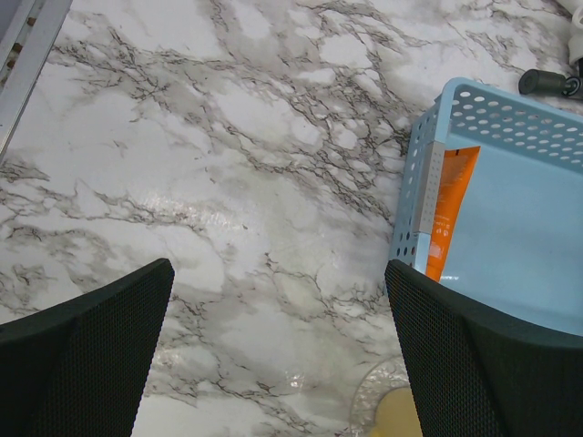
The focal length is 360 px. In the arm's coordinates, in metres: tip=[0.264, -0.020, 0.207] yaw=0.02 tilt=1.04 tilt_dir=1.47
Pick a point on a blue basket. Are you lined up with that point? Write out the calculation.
Blue basket: pixel (515, 257)
Going straight down, the gripper lands at: (245, 273)
Error right in the picture ~ 0.298 m
Error up in the picture ~ 0.019 m
Picture right, in the arm's axes = (cos(yaw), sin(yaw)) = (cos(0.02), sin(0.02)) = (1.000, 0.020)
Picture up, in the arm's axes = (-sin(yaw), cos(yaw)) = (-0.020, 1.000)
Move = error right * picture right + error up * picture up = 0.298 * (1.000, 0.020) + 0.019 * (-0.020, 1.000) = (0.298, 0.025) m
Target = tip + move = (0.264, -0.020) + (0.298, 0.025) = (0.562, 0.005) m
Distance to move = sqrt(0.298**2 + 0.025**2) = 0.299 m
Lined up (within 0.02 m)? 0.299 >= 0.02, so no
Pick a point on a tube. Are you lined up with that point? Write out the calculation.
Tube: pixel (458, 161)
Going straight down, the gripper lands at: (245, 273)
Error right in the picture ~ 0.202 m
Error up in the picture ~ 0.109 m
Picture right, in the arm's axes = (cos(yaw), sin(yaw)) = (cos(0.02), sin(0.02)) = (1.000, 0.020)
Picture up, in the arm's axes = (-sin(yaw), cos(yaw)) = (-0.020, 1.000)
Move = error right * picture right + error up * picture up = 0.202 * (1.000, 0.020) + 0.109 * (-0.020, 1.000) = (0.200, 0.113) m
Target = tip + move = (0.264, -0.020) + (0.200, 0.113) = (0.464, 0.093) m
Distance to move = sqrt(0.200**2 + 0.113**2) = 0.230 m
Lined up (within 0.02 m)? 0.230 >= 0.02, so no
